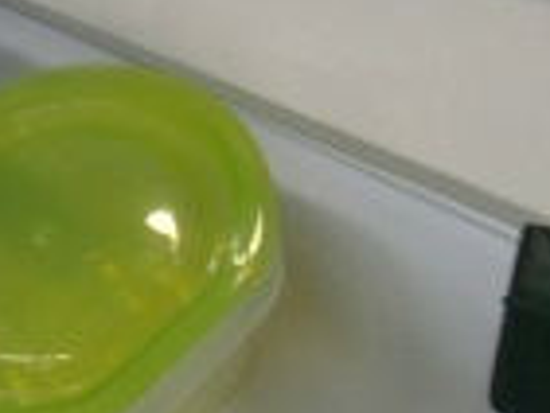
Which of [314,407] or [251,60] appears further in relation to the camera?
[251,60]

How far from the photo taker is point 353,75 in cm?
27.2

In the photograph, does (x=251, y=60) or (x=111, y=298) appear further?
(x=251, y=60)

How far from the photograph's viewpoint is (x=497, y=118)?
0.829 ft

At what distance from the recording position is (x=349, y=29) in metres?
0.286

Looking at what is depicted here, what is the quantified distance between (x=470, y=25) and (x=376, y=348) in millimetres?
110

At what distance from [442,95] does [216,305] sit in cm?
12.0

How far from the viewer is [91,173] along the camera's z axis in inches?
7.99

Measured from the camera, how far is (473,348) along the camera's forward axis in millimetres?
224

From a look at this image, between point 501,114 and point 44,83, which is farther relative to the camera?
point 501,114

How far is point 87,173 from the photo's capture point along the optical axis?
0.203 metres

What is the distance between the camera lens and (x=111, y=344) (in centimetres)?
17.3

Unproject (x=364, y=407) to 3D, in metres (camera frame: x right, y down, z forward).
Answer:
(0.021, 0.050, 0.217)

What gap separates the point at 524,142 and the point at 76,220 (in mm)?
124

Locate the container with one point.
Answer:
[68,251]

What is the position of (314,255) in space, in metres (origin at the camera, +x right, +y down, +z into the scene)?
(0.010, 0.014, 0.249)

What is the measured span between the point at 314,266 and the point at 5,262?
0.092m

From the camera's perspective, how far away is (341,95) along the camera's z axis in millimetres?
268
